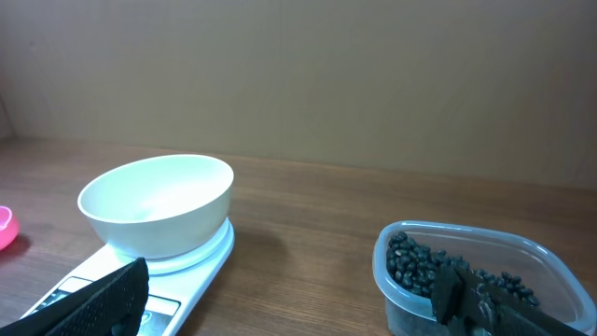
If I'm looking through this camera, how far away is the bowl at pixel (154, 205)? It's 40.1 cm away.
Looking at the gripper, is the white scale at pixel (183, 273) off to its left or its right? Left for the white scale.
how far till the fingertips are even with the white scale I'd say 17.3 cm.
how far left or right do the fingers have to go to be in line with the bowl at pixel (154, 205) Best guess: 19.0 cm left.
